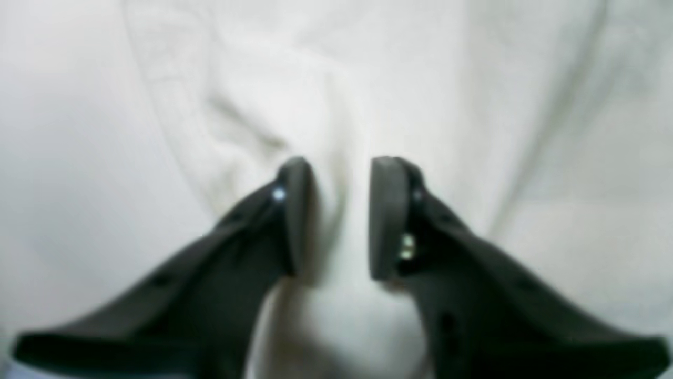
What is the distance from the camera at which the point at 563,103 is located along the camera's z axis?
11.9 cm

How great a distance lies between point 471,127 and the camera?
12.5cm

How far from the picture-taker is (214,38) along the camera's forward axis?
144mm

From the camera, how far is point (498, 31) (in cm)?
12.1

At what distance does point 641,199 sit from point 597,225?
21mm

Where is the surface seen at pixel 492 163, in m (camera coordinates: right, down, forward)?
(0.065, -0.013, 0.124)

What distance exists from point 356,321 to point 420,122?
0.323ft

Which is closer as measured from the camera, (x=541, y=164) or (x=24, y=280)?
(x=541, y=164)

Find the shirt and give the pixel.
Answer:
(336,105)

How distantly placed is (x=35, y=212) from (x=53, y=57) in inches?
3.73

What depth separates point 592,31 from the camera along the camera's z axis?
11.4cm

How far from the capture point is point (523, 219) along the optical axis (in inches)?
5.04

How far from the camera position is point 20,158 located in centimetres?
17.4

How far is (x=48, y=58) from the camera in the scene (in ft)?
0.54

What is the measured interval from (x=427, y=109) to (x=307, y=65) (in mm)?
60

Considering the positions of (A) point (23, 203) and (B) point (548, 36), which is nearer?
(B) point (548, 36)

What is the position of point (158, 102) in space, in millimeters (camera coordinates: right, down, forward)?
(-98, -48, 151)

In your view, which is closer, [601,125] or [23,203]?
[601,125]
